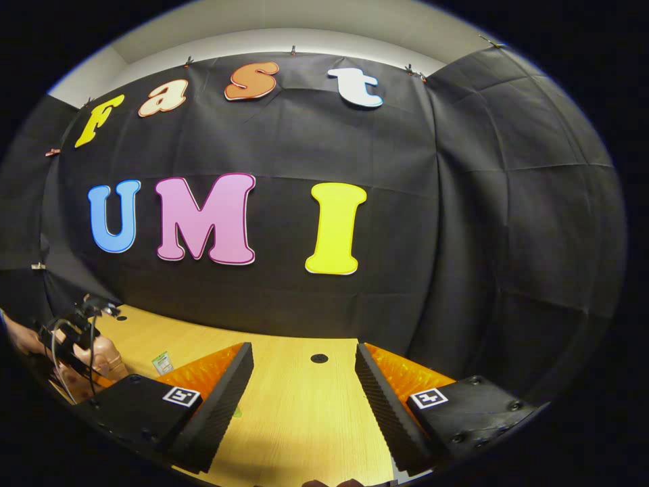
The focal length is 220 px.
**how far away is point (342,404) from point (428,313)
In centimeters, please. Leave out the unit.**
49

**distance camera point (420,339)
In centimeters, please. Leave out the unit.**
71

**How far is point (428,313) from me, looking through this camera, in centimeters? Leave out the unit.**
69

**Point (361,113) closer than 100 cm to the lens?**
yes

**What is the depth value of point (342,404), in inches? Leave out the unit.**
14

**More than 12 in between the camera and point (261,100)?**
yes

